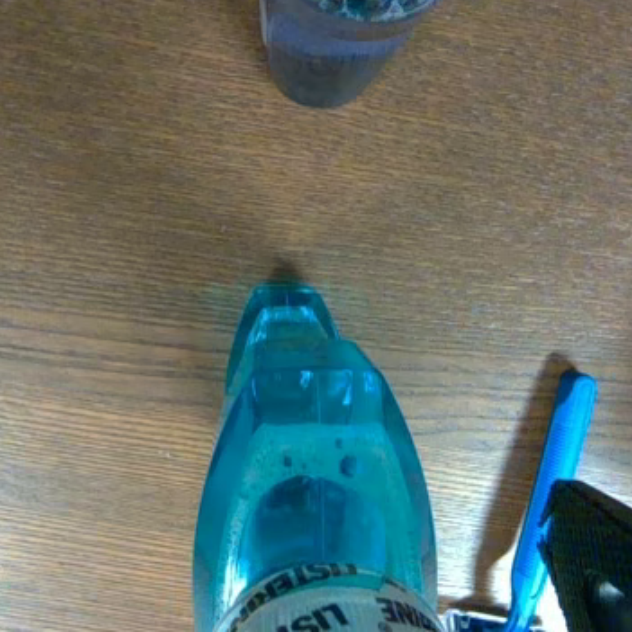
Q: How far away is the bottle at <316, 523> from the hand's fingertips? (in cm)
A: 1.7 cm
